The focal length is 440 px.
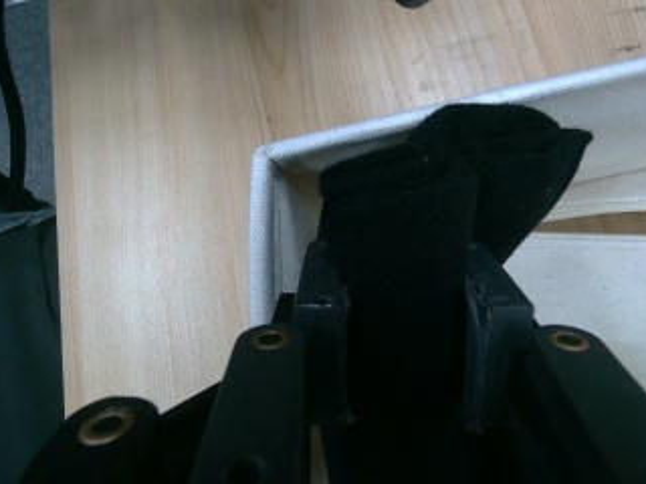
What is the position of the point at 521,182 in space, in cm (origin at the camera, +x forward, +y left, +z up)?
(9.8, -4.6, 1.4)

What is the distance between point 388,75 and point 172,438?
202 millimetres

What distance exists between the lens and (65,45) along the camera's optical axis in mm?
256

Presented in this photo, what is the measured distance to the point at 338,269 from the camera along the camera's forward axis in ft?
0.289

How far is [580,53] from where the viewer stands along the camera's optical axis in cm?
20.9

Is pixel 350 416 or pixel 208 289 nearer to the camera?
pixel 350 416

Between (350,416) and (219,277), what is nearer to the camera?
(350,416)

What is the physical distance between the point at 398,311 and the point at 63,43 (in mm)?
267

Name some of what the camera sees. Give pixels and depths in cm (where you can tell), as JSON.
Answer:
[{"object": "folded black cloth", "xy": [453, 164]}, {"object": "box", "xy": [263, 224], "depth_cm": 10.5}]

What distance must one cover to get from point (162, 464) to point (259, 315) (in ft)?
0.093

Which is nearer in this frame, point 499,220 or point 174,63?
point 499,220

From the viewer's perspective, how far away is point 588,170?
0.541 ft

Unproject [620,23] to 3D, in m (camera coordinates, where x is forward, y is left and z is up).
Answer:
(0.209, -0.150, 0.111)

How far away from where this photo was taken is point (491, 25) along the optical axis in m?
0.220

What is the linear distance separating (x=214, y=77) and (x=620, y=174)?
0.201 m

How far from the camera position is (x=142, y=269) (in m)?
0.219

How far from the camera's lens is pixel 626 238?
0.165 m

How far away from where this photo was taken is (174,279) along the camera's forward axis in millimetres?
216
